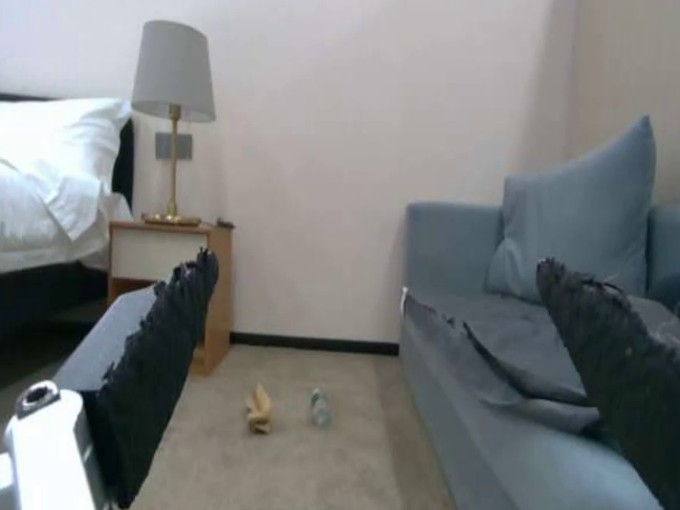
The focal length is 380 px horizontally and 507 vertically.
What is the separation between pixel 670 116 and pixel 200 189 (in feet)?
6.135

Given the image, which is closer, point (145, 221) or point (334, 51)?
point (145, 221)

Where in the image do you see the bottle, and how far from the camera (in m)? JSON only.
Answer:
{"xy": [319, 408], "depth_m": 1.214}

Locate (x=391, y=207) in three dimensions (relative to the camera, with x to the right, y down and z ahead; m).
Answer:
(0.250, -0.175, 1.879)

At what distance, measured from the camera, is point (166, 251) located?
1480 mm

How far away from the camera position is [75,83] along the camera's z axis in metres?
1.841

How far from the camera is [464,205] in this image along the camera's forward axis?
1.729 metres

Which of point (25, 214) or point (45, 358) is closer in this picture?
point (25, 214)

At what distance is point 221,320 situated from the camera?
66.32 inches

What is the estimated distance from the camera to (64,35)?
1827 millimetres

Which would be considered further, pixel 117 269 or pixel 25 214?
pixel 117 269

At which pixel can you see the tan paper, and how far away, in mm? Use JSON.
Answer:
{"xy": [259, 408], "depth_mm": 1164}

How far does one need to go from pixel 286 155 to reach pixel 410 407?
1.055 meters

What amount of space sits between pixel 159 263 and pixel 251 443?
2.303 ft

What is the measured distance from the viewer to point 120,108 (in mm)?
1773

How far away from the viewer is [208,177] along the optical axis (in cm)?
187.4

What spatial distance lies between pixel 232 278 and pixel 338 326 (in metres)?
0.552

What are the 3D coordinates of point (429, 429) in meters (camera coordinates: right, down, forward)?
(0.254, 0.372, 1.071)

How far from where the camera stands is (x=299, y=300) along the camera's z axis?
1.896m
